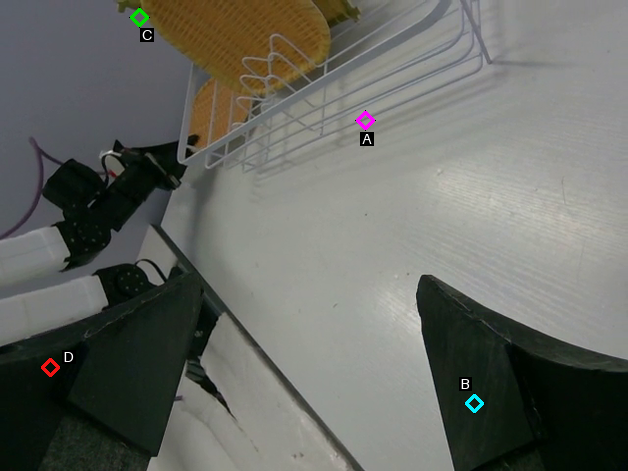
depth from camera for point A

Roughly 16.3 in

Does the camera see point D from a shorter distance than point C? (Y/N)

Y

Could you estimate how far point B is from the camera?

Roughly 3.6 in

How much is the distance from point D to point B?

Roughly 3.5 in

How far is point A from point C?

Roughly 22.6 in

